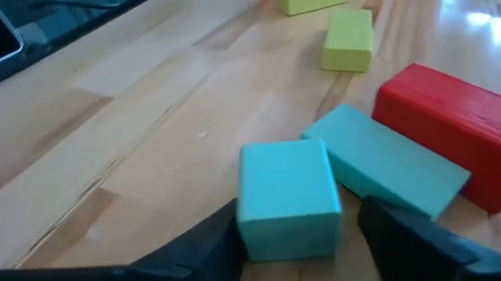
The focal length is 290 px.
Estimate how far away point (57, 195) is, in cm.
11.4
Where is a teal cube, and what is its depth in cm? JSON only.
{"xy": [289, 202], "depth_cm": 7.8}
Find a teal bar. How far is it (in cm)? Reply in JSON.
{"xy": [385, 172], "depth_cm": 9.6}
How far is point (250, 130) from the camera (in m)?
0.133
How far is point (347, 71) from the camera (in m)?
0.157
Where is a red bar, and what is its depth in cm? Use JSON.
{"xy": [466, 133], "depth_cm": 9.1}
